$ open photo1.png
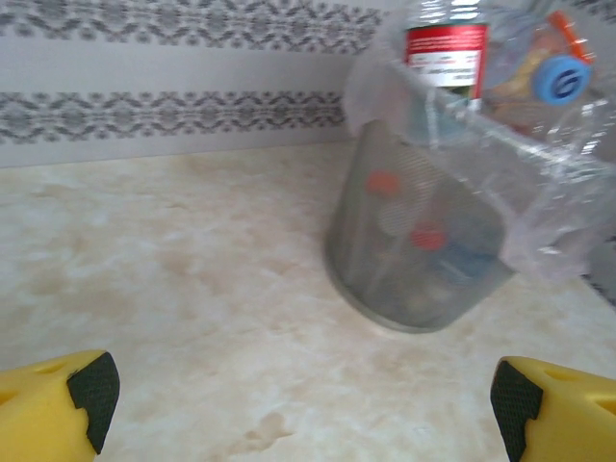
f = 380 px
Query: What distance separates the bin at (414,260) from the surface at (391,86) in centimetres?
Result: 17.1 cm
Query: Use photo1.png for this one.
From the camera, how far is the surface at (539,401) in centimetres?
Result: 7.7 cm
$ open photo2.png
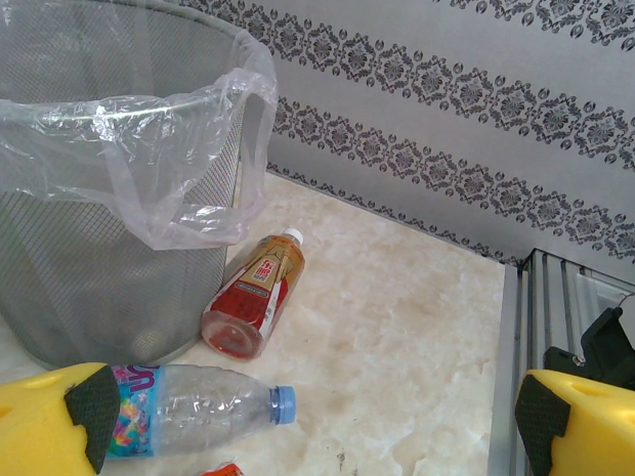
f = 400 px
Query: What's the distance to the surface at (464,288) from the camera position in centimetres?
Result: 56.4 cm
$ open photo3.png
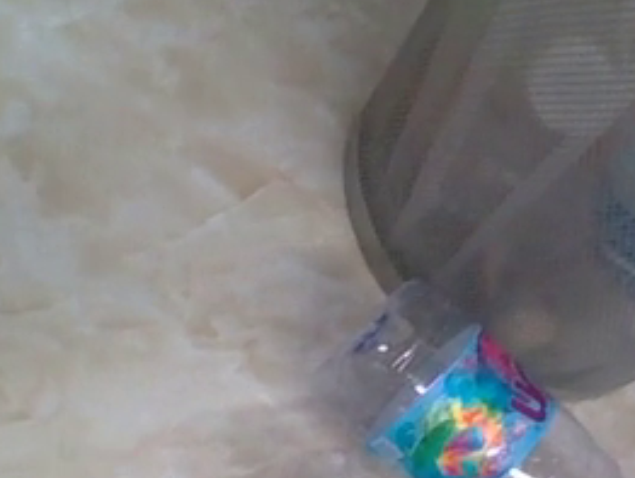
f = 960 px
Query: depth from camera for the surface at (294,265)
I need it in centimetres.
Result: 45.7 cm
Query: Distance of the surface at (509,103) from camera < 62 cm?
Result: yes
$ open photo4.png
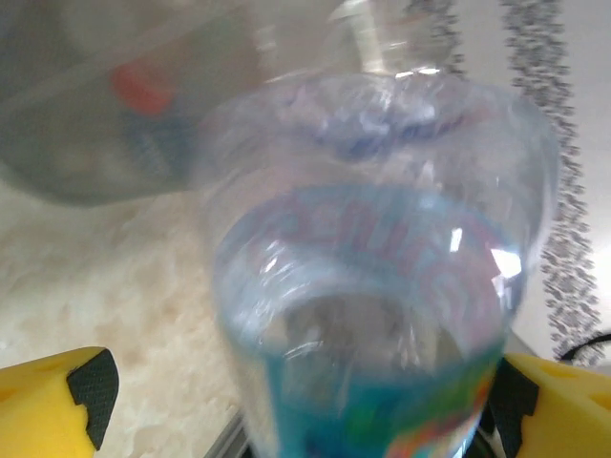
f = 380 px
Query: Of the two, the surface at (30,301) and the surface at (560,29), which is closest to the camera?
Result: the surface at (30,301)
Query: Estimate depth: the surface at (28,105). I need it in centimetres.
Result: 22.3 cm
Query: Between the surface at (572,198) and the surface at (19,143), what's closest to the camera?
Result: the surface at (19,143)
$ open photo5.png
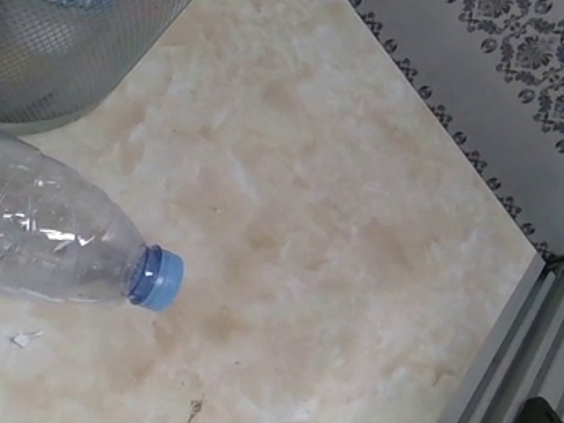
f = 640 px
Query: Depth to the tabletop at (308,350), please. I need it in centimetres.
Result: 40.4 cm
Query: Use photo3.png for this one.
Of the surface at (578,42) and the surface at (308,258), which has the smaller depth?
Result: the surface at (578,42)
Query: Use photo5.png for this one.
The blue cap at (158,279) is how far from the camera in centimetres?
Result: 30.7 cm
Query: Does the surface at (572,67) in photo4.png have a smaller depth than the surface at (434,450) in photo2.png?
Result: no
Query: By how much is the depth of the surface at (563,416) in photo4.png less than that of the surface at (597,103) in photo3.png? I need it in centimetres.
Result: 27.0 cm
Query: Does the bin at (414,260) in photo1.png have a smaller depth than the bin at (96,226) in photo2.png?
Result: no
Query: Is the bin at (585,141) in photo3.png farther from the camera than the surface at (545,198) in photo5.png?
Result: no
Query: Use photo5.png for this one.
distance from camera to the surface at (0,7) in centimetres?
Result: 25.5 cm
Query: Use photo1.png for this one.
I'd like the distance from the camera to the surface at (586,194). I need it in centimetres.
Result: 26.5 cm
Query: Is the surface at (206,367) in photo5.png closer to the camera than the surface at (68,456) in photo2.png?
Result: no
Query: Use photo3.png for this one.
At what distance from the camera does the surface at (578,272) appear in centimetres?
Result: 39.0 cm
